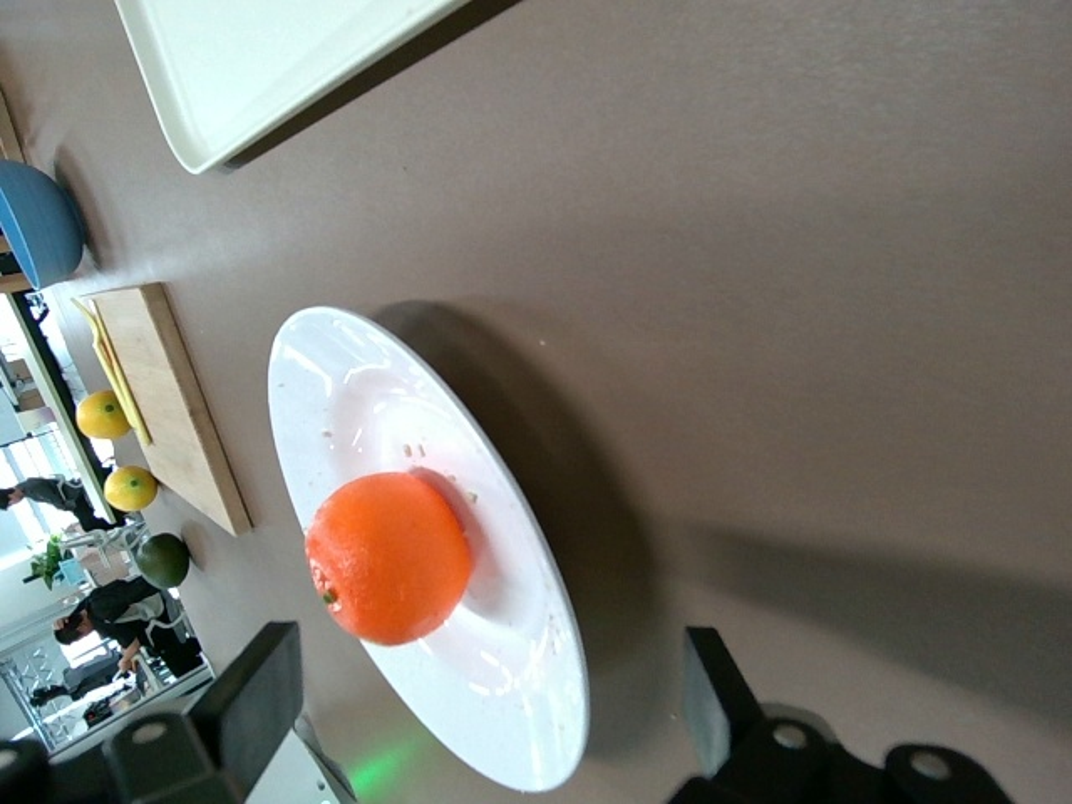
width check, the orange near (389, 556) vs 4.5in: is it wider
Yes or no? No
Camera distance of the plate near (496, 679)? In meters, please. 0.302m
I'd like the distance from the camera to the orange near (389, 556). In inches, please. 10.0in
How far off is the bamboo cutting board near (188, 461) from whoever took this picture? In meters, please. 0.622m
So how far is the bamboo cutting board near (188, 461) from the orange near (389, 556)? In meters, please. 0.463m
